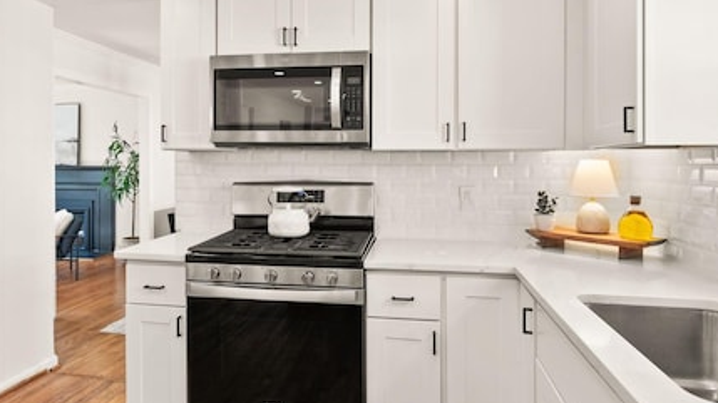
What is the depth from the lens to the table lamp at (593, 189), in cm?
245.5
